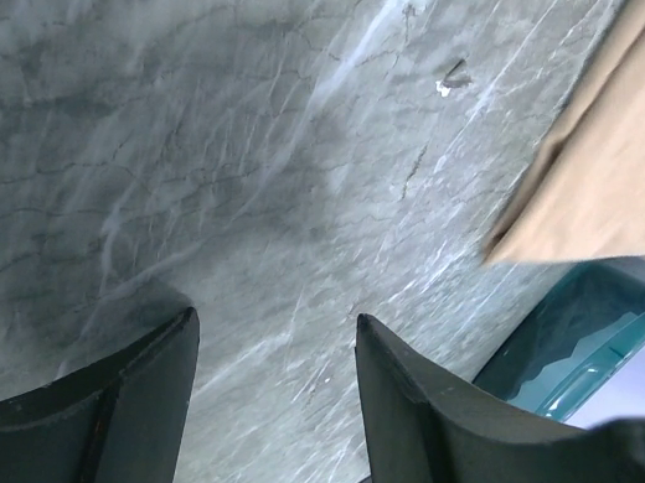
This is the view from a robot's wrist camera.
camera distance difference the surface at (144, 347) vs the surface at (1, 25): 3 cm
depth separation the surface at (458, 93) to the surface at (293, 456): 13 cm
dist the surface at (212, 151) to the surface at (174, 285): 4 cm
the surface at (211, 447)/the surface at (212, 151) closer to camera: the surface at (212, 151)
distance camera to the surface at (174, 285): 13 cm
